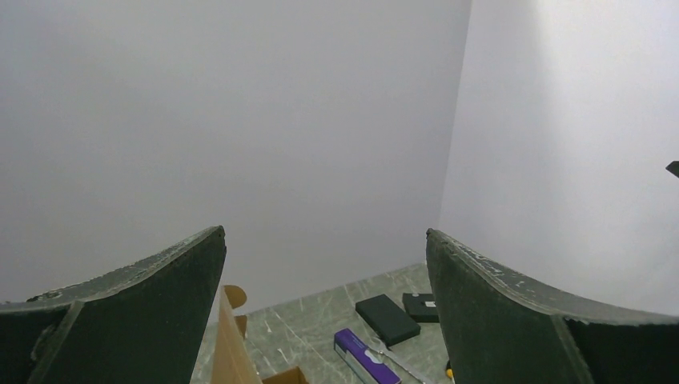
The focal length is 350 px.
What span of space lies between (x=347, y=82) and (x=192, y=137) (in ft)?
1.312

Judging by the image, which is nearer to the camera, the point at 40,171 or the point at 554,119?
the point at 40,171

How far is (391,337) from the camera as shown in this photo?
0.843 m

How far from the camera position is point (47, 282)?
0.691 meters

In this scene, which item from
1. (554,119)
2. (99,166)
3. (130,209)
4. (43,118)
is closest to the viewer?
(43,118)

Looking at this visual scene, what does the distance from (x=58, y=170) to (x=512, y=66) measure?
3.509ft

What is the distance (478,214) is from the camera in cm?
106.9

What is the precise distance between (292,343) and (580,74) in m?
0.921

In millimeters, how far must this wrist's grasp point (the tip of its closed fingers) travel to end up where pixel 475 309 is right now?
71

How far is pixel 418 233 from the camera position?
3.901 ft

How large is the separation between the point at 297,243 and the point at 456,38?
0.754 m

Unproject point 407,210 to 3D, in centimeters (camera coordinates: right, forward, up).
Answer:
(22.7, 113.2, -5.2)

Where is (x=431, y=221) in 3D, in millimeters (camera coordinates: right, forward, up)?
(326, 1207, -94)

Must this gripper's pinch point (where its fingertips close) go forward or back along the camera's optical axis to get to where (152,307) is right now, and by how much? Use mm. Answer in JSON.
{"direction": "back", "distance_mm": 58}

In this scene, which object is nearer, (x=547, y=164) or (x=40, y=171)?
(x=40, y=171)

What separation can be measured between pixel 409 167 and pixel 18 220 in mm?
939

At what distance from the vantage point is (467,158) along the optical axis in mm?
1085

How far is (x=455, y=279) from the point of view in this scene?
110 mm

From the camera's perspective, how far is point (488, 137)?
1007 millimetres

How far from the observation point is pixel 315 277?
3.357 ft

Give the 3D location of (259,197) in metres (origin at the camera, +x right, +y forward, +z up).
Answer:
(-0.198, 0.862, -0.007)

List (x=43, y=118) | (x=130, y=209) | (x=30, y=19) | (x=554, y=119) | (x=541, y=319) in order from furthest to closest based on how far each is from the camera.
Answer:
(x=554, y=119) → (x=130, y=209) → (x=43, y=118) → (x=30, y=19) → (x=541, y=319)

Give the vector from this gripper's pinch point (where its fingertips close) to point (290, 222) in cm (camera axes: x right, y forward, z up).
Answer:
(-12.3, 77.7, -5.7)

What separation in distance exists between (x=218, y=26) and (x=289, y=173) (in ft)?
1.187

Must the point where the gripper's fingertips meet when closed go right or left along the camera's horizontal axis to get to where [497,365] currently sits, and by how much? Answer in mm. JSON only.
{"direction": "right", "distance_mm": 44}

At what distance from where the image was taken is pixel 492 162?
1.007 metres

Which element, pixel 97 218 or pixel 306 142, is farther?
pixel 306 142
